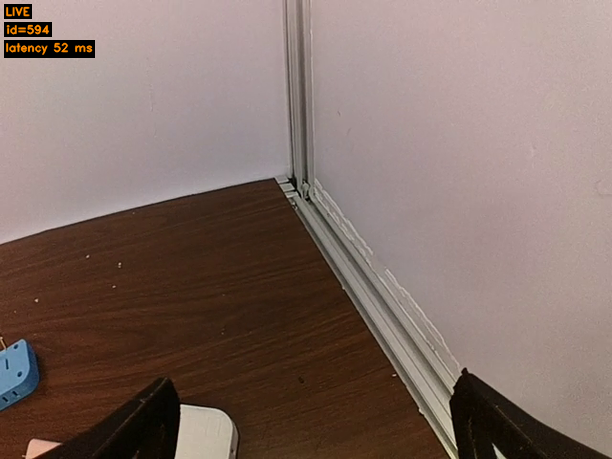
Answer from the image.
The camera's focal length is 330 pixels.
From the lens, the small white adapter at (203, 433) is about 163 mm away.
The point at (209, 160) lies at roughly 457 mm from the camera.
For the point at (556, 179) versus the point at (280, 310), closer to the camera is the point at (556, 179).
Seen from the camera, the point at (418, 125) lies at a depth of 238 mm.
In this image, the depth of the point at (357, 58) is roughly 293 mm.
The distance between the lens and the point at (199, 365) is 222 mm.
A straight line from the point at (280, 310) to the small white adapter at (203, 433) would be 126 mm long.
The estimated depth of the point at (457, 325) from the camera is 235 mm.
